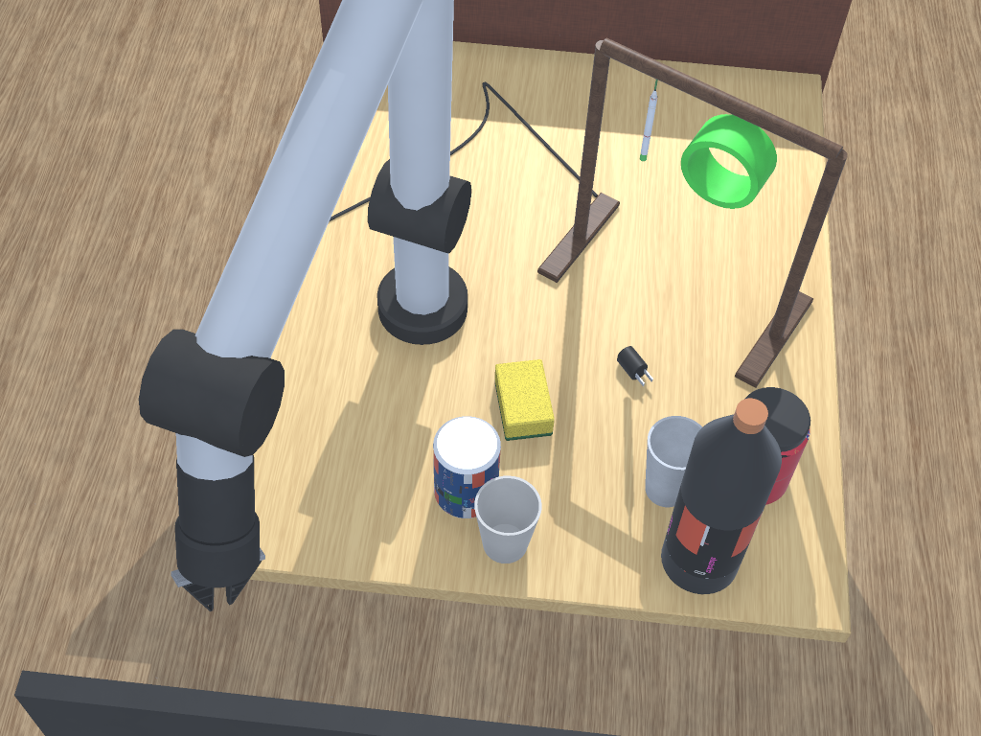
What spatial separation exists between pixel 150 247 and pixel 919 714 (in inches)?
67.19

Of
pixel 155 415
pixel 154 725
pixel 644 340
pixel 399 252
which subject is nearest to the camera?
pixel 154 725

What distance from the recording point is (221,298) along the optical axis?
3.699ft

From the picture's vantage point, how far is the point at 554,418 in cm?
155.5

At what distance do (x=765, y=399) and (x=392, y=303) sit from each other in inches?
18.81

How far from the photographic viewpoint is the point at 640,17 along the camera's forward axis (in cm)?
188.9

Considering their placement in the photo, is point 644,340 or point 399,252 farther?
point 644,340

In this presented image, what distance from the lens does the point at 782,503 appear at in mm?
1539

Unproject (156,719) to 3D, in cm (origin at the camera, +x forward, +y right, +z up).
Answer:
(101.4, -25.6, -26.9)

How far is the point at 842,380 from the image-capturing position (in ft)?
8.43

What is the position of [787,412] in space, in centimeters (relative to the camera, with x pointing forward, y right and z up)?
(144.9, 32.5, -4.9)

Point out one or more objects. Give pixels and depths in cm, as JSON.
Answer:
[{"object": "cup", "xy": [507, 515], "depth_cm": 149.7}]

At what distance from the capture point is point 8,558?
2313mm

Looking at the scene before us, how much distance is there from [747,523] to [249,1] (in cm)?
222.6

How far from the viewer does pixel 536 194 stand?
70.75 inches

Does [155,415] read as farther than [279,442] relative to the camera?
No

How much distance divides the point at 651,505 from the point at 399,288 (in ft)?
1.31

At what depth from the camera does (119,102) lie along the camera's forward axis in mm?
2938
